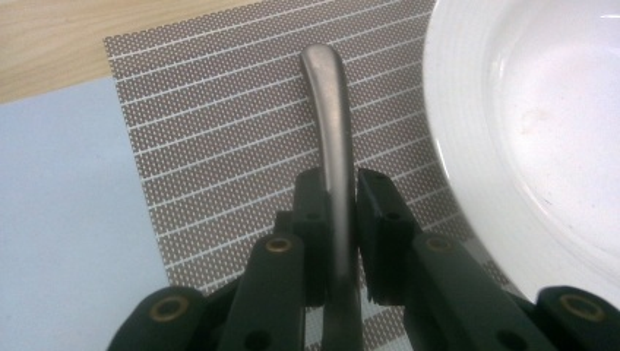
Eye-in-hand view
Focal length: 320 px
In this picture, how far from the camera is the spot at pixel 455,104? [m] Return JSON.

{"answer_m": 0.120}

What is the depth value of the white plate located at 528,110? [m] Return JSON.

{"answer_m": 0.149}

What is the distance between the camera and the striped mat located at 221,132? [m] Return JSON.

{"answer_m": 0.142}

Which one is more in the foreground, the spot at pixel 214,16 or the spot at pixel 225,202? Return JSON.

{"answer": "spot at pixel 225,202"}

